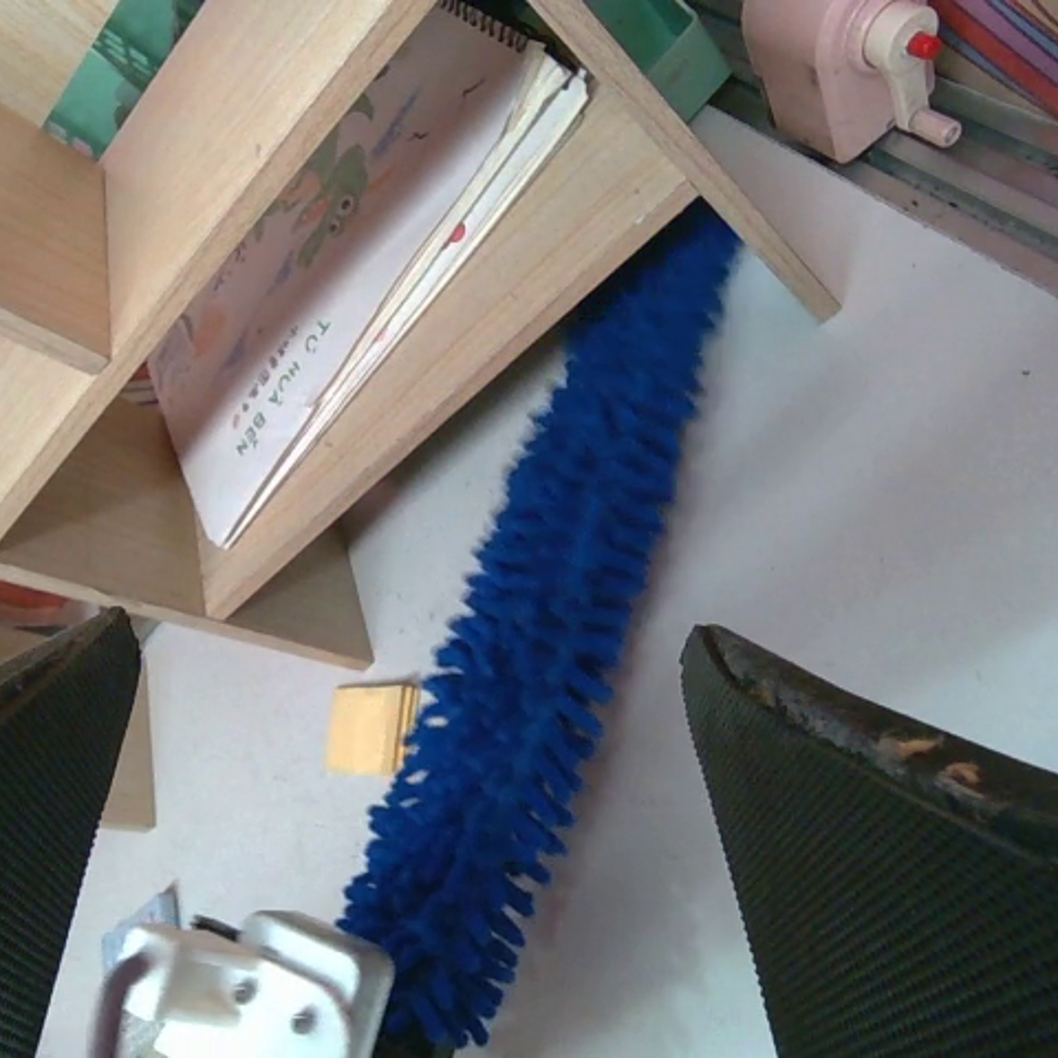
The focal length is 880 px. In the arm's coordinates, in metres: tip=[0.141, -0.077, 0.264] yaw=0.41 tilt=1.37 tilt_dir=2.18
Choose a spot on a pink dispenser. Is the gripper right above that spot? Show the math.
Pink dispenser: at (840, 69)
Spot straight below the gripper: (901, 796)
Gap right in the image ≈ 0.047 m (as if seen from straight overhead; perspective puts the point's pixel left of the landing spot)
Gap up in the image ≈ 0.300 m
Image right, in the arm's axes = (cos(yaw), sin(yaw)) = (cos(0.41), sin(0.41)) = (0.917, 0.399)
Image up, in the arm's axes = (-sin(yaw), cos(yaw)) = (-0.399, 0.917)
Move = gap right × image right + gap up × image up = 0.047 × (0.917, 0.399) + 0.300 × (-0.399, 0.917) = (-0.077, 0.294) m
New position = tip + move = (0.141, -0.077) + (-0.077, 0.294) = (0.064, 0.217) m
Distance to move = √((-0.077)² + 0.294²) = 0.304 m
Lined up (within 0.02 m)? 0.304 ≥ 0.02, so no
